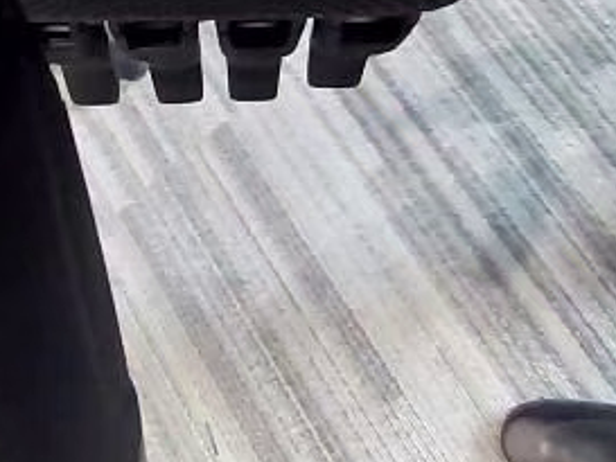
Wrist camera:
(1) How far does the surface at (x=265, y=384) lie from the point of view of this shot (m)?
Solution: It's 0.637 meters away.
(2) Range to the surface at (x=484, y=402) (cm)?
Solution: Estimated at 59.7 centimeters.
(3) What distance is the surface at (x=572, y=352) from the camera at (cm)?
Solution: I'd estimate 58.2 centimeters.
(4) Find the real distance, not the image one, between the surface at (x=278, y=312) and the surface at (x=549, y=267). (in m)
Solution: Around 0.226 meters.
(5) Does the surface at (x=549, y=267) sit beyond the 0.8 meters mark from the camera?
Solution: no
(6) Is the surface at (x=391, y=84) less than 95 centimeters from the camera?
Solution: yes
